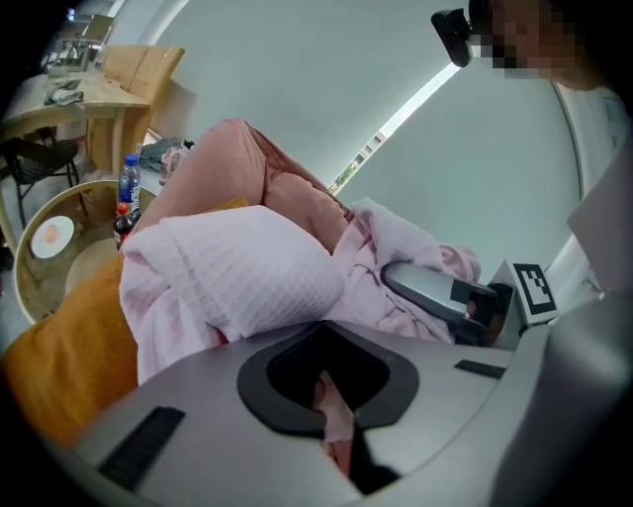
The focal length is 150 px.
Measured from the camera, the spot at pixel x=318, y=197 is 27.6 cm away.
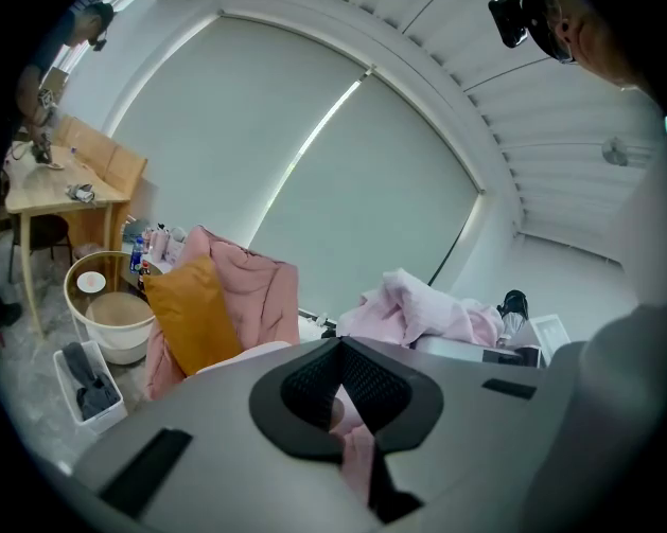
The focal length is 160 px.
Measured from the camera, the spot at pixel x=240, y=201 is 101.0 cm away.
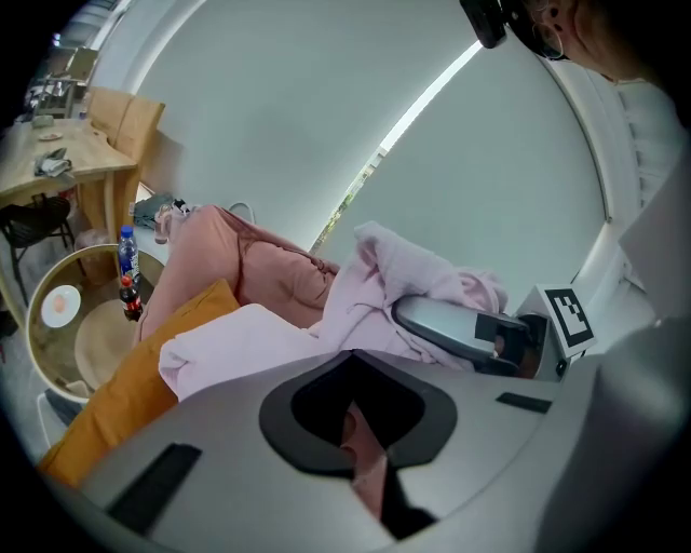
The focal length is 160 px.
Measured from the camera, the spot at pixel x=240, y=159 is 55.6 cm away.
